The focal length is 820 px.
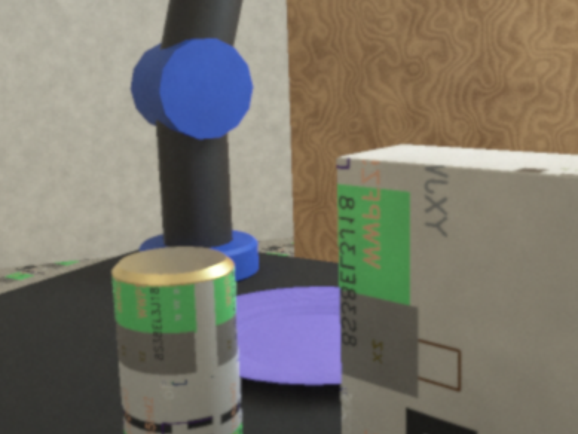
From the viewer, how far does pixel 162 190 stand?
825 mm

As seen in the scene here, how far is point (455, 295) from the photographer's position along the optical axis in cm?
38.6

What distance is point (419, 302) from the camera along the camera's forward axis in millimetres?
400

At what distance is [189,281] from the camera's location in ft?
1.338

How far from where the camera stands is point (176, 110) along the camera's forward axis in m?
0.767

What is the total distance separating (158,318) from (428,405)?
14.0 cm

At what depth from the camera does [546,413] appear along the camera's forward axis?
14.37 inches

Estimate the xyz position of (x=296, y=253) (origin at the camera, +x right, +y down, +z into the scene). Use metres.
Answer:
(0.011, 0.058, 1.294)

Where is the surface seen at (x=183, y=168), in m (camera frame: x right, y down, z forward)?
(-0.105, -0.048, 0.803)

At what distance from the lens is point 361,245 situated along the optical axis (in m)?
0.418

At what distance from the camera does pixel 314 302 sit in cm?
72.2

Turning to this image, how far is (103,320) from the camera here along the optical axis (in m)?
0.717

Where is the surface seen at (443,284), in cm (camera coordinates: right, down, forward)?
(7.2, 3.2, 38.9)
